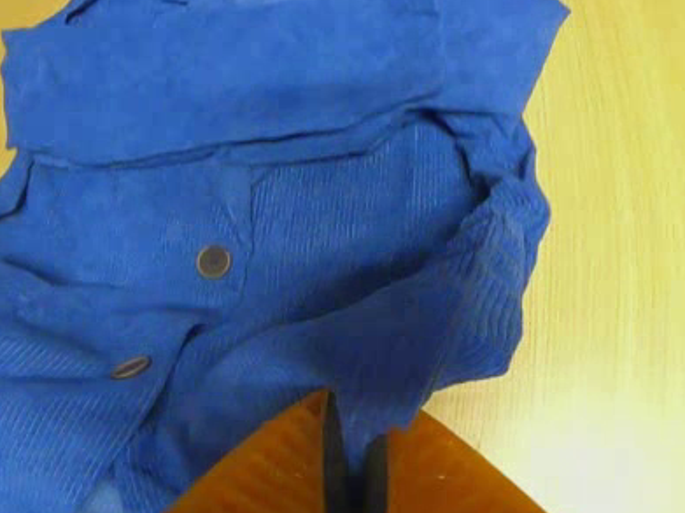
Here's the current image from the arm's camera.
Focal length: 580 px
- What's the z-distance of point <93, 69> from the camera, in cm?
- Maybe 38 centimeters.
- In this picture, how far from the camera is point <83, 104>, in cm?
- Estimated at 37 centimeters.
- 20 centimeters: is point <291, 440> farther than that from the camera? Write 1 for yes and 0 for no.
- 0
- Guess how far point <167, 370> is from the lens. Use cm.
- Maybe 29 centimeters.
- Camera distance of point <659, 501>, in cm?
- Estimated at 26 centimeters.
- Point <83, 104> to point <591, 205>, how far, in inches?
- Approximately 14 inches.
